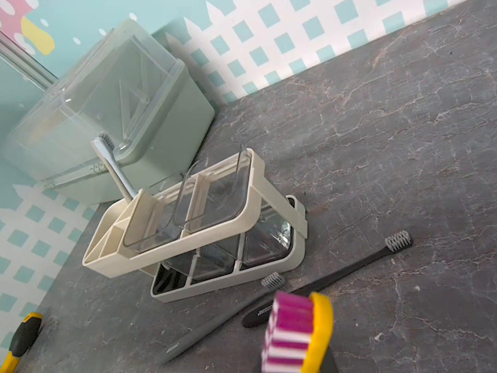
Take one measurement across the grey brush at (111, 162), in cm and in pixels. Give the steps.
Actual span ≈ 7.8 cm
Edge pixels: (97, 136), (132, 200)
Span in pixels = √((132 − 97)² + (200 − 136)²) = 73 px
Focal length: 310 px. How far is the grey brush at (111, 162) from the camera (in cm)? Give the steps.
Distance from the camera = focal length × actual span / span in pixels = 310 × 7.8 / 73 = 33.1 cm
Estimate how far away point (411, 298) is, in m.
0.248
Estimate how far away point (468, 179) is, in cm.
27.5
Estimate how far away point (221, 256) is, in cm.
34.9
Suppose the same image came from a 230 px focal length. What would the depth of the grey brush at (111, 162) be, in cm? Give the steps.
Distance from the camera = focal length × actual span / span in pixels = 230 × 7.8 / 73 = 24.6 cm
